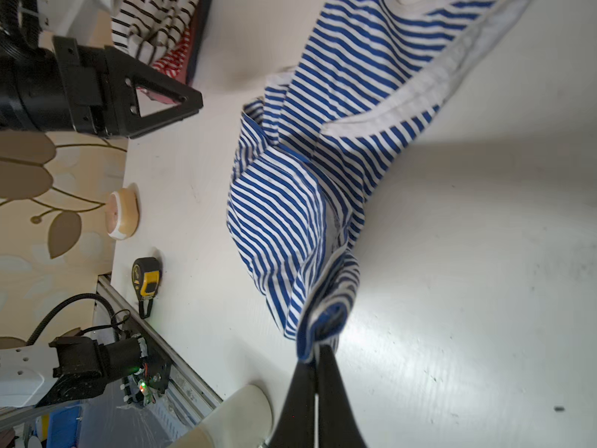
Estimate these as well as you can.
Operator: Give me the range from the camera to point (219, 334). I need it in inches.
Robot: Approximately 15.7 inches.
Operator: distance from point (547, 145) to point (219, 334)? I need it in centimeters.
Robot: Approximately 43.3 centimeters.
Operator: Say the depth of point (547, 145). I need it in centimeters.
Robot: Approximately 17.2 centimeters.
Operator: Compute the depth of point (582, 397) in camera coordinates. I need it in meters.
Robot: Approximately 0.160 meters.
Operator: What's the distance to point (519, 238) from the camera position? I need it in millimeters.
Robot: Approximately 180 millimeters.
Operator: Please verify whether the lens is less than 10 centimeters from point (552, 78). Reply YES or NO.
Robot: NO.
